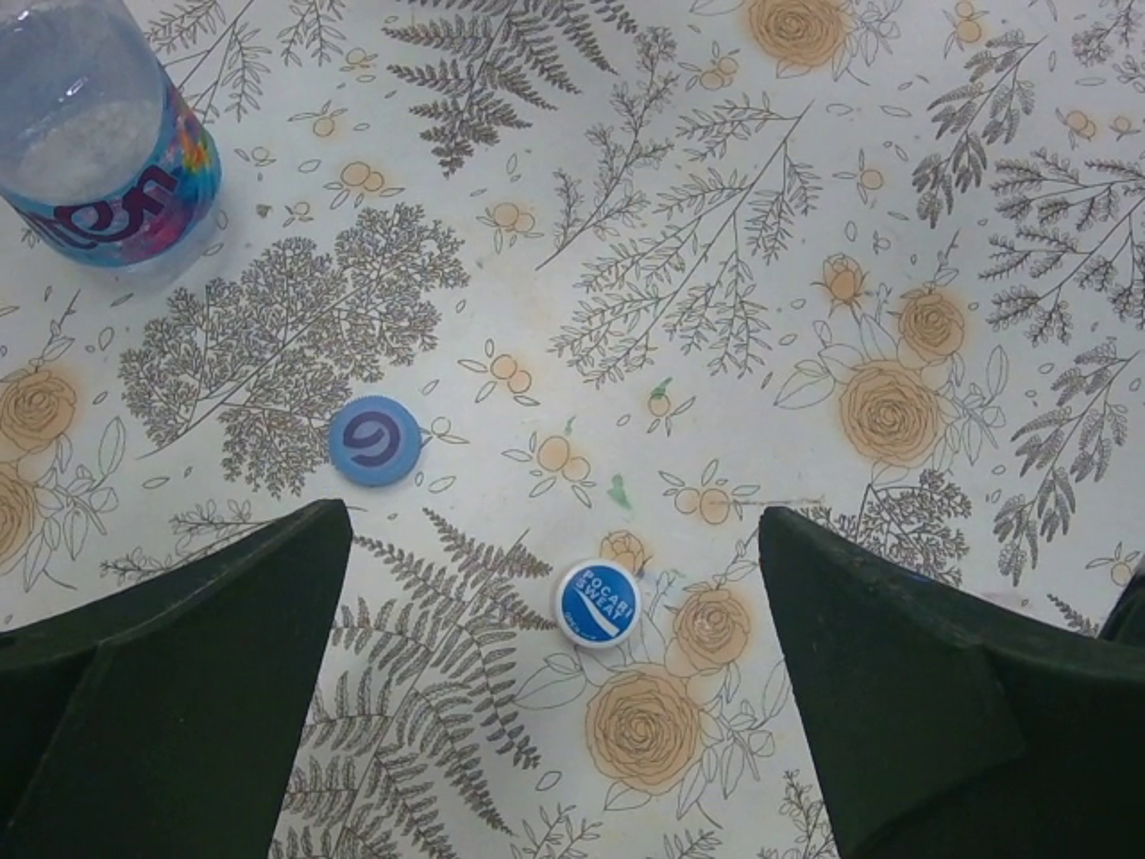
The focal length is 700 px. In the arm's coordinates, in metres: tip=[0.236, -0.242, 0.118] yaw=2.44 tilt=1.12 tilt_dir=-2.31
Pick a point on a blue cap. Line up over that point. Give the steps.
Blue cap: pixel (376, 437)
Spot straight below the gripper: (530, 554)
Error right in the image ~ -0.054 m
Error up in the image ~ 0.038 m
Image right, in the arm's axes = (cos(yaw), sin(yaw)) = (cos(2.44), sin(2.44)) = (-0.764, 0.645)
Image up, in the arm's axes = (-sin(yaw), cos(yaw)) = (-0.645, -0.764)
Move = error right * image right + error up * image up = -0.054 * (-0.764, 0.645) + 0.038 * (-0.645, -0.764) = (0.017, -0.064) m
Target = tip + move = (0.236, -0.242) + (0.017, -0.064) = (0.253, -0.306) m
Length of the move = sqrt(0.017**2 + (-0.064)**2) = 0.066 m
Already lined up (within 0.02 m)? 0.066 >= 0.02, so no
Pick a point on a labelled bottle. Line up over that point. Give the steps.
Labelled bottle: pixel (110, 161)
Spot straight below the gripper: (530, 554)
Error right in the image ~ -0.119 m
Error up in the image ~ 0.098 m
Image right, in the arm's axes = (cos(yaw), sin(yaw)) = (cos(2.44), sin(2.44)) = (-0.764, 0.645)
Image up, in the arm's axes = (-sin(yaw), cos(yaw)) = (-0.645, -0.764)
Move = error right * image right + error up * image up = -0.119 * (-0.764, 0.645) + 0.098 * (-0.645, -0.764) = (0.028, -0.152) m
Target = tip + move = (0.236, -0.242) + (0.028, -0.152) = (0.264, -0.394) m
Length of the move = sqrt(0.028**2 + (-0.152)**2) = 0.155 m
Already lined up (within 0.02 m)? 0.155 >= 0.02, so no
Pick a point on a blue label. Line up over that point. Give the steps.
Blue label: pixel (598, 600)
Spot straight below the gripper: (530, 554)
Error right in the image ~ 0.021 m
Error up in the image ~ -0.016 m
Image right, in the arm's axes = (cos(yaw), sin(yaw)) = (cos(2.44), sin(2.44)) = (-0.764, 0.645)
Image up, in the arm's axes = (-sin(yaw), cos(yaw)) = (-0.645, -0.764)
Move = error right * image right + error up * image up = 0.021 * (-0.764, 0.645) + (-0.016) * (-0.645, -0.764) = (-0.006, 0.026) m
Target = tip + move = (0.236, -0.242) + (-0.006, 0.026) = (0.230, -0.216) m
Length of the move = sqrt((-0.006)**2 + 0.026**2) = 0.027 m
Already lined up (within 0.02 m)? 0.027 >= 0.02, so no
